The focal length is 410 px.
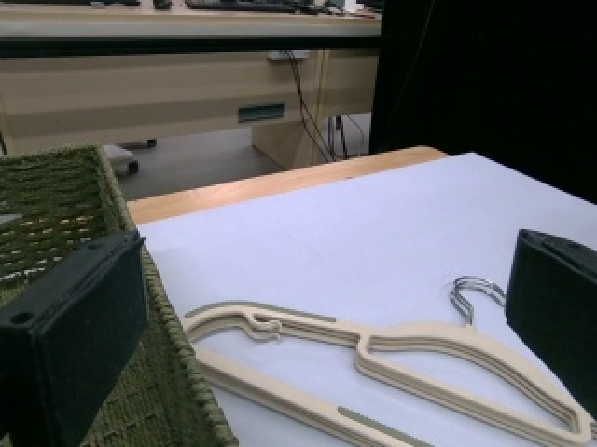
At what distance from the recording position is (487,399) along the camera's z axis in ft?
0.961

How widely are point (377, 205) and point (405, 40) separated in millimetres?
1145

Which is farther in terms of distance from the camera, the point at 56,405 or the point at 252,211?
the point at 252,211

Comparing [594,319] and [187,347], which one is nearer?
[594,319]

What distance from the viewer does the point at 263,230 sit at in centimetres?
46.4

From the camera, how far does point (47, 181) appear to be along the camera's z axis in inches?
12.74

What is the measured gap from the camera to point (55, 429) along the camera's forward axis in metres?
0.059

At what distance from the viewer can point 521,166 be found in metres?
1.170

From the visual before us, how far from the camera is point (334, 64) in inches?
67.70

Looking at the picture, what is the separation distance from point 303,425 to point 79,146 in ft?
0.903

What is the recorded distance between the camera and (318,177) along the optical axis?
0.644 metres

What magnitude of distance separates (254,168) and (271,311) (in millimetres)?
1776

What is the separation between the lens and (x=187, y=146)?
88.89 inches

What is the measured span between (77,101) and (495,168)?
1.247 m

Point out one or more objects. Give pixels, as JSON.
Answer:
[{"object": "hanger", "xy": [411, 364]}]

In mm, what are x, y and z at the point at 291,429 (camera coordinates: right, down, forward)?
(-4, 134, 262)

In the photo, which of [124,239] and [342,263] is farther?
[342,263]

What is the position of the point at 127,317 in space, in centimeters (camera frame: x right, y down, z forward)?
(-3.5, 2.0, 8.3)
